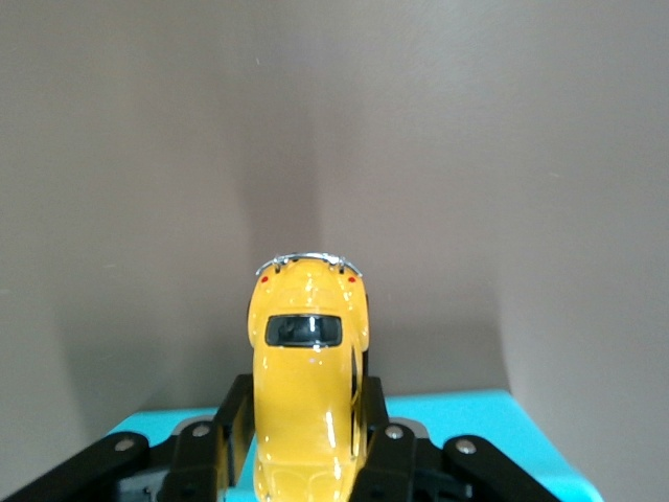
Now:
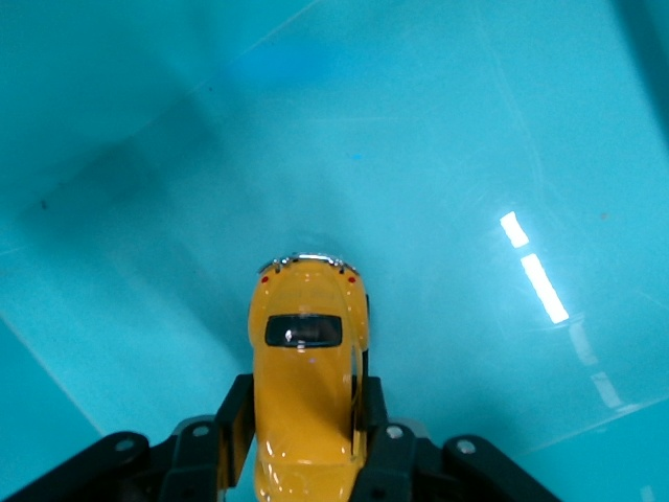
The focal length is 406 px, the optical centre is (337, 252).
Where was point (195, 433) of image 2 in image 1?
on the gripper
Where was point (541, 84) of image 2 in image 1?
hidden
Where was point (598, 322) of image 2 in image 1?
out of view
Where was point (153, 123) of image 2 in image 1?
hidden
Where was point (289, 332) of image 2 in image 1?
moved
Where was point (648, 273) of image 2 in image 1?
out of view
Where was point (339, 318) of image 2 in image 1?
moved
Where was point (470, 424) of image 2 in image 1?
out of view
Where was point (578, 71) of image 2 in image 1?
hidden
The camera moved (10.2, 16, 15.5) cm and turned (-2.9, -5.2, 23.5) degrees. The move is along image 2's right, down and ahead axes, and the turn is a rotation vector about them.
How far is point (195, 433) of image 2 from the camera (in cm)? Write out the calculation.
In image 1: it moves with the camera, so can't triangulate
Depth by eye ≈ 11.5 cm
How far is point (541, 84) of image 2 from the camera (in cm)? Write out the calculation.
In image 1: hidden, so can't triangulate
Depth by eye ≈ 15.1 cm
